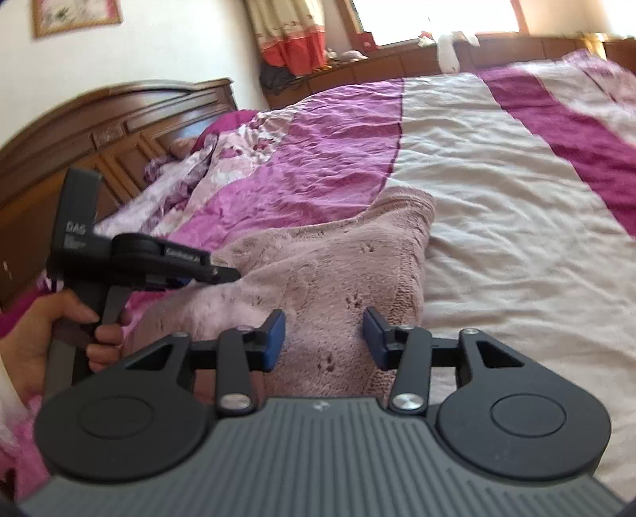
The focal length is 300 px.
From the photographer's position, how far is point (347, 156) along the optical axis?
0.61m

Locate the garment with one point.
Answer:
(338,258)

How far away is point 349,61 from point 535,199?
217.0cm

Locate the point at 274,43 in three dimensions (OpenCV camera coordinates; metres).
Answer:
(-0.398, -1.682, 2.032)

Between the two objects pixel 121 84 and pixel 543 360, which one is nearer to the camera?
pixel 543 360

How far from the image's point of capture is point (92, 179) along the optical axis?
0.16m

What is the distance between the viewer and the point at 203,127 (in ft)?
5.05

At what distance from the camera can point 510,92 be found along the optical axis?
2.087 ft

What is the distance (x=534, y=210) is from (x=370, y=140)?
492mm

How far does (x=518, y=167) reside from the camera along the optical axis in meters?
0.34

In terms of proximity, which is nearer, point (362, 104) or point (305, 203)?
point (305, 203)

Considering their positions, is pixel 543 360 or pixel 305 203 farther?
pixel 305 203

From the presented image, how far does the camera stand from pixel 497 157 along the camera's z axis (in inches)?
14.81

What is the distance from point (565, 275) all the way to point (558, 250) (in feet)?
0.11

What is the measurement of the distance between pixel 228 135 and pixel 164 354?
1101 mm

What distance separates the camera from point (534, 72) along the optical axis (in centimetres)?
65.1

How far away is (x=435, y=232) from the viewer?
281 millimetres

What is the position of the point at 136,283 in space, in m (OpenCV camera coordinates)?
(-0.140, 0.028, 0.191)
